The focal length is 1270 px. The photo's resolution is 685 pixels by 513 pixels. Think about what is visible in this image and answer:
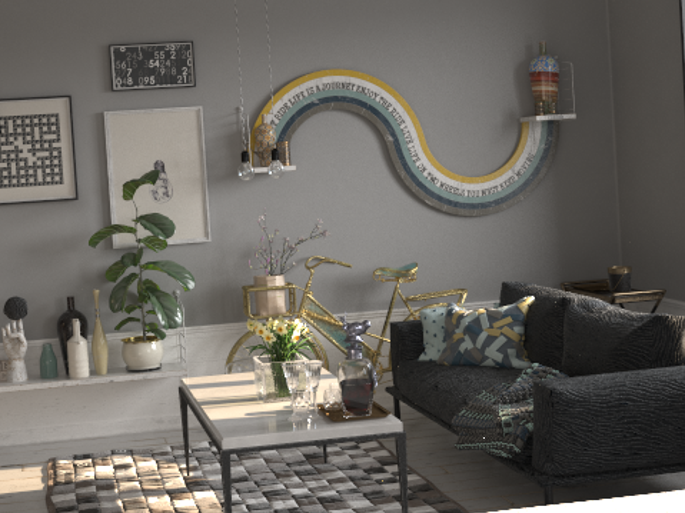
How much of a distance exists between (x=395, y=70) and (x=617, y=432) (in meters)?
3.21

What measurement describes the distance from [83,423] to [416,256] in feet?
7.34

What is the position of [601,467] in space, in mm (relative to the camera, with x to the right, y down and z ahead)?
(1029, 843, 5184)

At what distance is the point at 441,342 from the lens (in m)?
6.94

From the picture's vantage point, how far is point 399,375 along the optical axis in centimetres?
696

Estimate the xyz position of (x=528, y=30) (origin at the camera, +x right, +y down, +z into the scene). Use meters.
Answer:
(1.14, -1.40, 7.87)

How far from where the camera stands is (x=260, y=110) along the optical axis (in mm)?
7500

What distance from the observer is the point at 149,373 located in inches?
281

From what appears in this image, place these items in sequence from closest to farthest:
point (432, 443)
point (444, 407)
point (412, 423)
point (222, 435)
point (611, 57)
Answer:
point (222, 435)
point (444, 407)
point (432, 443)
point (412, 423)
point (611, 57)

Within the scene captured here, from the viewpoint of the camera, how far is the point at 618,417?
16.9 feet

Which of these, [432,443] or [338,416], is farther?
[432,443]

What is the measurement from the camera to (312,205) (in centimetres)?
761

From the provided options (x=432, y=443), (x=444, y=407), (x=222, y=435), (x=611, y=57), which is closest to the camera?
(x=222, y=435)

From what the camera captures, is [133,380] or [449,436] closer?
[449,436]

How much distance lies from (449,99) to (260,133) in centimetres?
123

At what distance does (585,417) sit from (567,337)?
1.03 metres

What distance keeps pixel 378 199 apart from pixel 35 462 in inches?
100

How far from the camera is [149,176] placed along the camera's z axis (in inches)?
276

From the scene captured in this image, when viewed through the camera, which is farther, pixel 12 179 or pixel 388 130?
pixel 388 130

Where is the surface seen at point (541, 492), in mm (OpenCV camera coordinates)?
(879, 1047, 5754)

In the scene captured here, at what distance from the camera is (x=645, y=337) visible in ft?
18.2

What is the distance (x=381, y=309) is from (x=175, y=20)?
2135 mm

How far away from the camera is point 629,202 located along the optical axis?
312 inches
